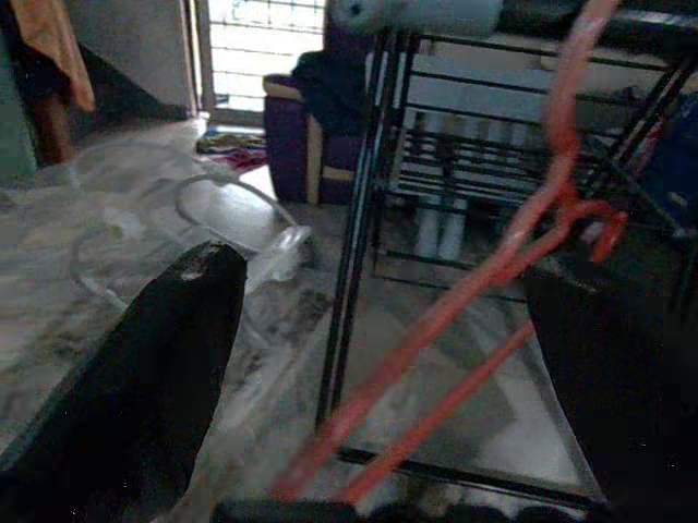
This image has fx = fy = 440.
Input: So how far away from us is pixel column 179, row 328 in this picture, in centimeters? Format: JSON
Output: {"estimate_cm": 7.0}
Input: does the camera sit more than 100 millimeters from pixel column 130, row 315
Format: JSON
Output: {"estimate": false}
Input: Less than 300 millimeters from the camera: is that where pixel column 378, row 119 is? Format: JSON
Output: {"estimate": false}
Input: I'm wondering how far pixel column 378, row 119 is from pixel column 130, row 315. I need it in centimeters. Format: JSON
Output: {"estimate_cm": 64.3}
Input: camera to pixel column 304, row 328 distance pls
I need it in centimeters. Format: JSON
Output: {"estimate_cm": 111.2}
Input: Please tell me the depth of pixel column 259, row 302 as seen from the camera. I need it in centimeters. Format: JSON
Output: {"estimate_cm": 117.2}
